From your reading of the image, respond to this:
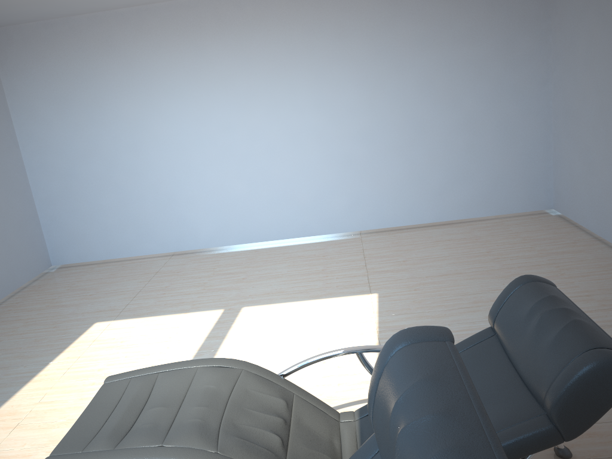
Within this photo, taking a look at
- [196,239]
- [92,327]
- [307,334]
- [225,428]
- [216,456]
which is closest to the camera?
[216,456]

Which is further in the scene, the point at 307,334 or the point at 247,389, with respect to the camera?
the point at 307,334

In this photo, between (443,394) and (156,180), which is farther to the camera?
(156,180)

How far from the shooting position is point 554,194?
6.22m

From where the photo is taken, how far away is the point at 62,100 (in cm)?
626

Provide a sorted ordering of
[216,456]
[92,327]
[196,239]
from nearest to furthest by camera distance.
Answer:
[216,456] < [92,327] < [196,239]

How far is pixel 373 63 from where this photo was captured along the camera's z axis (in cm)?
598

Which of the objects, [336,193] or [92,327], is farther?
[336,193]

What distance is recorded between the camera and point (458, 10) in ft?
19.0

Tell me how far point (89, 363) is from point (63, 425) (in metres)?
0.82

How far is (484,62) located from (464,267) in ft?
8.04

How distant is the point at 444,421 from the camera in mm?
944

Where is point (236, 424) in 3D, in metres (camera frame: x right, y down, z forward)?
(-0.27, 0.76, 2.07)

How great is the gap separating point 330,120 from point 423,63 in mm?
1217

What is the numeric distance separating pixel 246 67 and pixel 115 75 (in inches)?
60.7

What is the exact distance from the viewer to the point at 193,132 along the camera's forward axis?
6291 mm

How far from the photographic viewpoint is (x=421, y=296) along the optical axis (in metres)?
4.50

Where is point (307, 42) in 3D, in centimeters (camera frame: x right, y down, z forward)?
(2, -210, 595)

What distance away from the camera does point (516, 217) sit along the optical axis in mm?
6317

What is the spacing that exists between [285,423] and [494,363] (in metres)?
0.88

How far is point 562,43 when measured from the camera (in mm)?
5566

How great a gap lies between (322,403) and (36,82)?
558 centimetres

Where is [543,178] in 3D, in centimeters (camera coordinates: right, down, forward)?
(279, -60, 623)
